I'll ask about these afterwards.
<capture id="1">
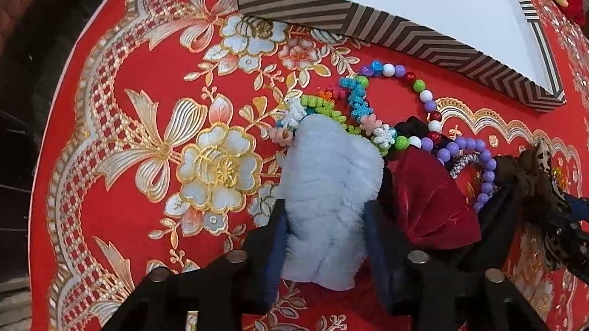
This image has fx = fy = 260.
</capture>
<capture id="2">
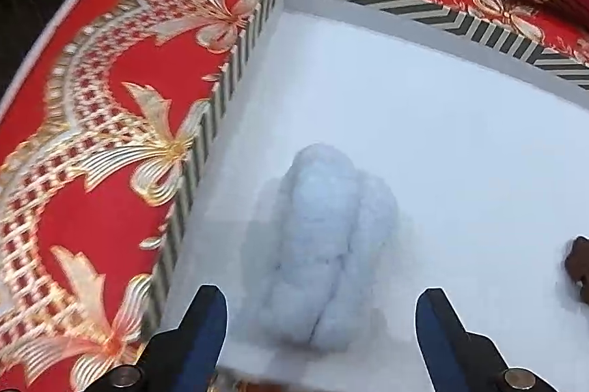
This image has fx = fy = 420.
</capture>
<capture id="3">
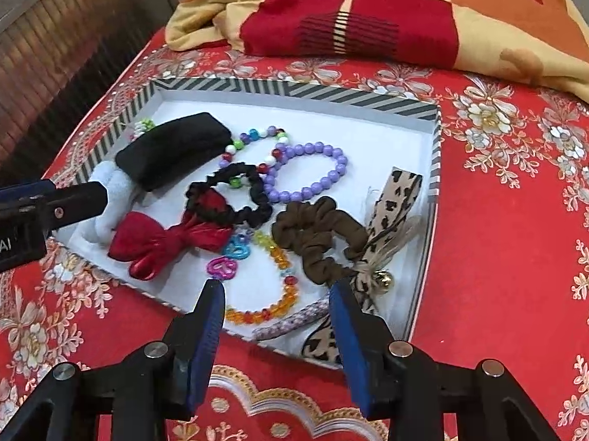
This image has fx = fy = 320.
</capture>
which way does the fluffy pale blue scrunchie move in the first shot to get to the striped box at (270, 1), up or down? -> up
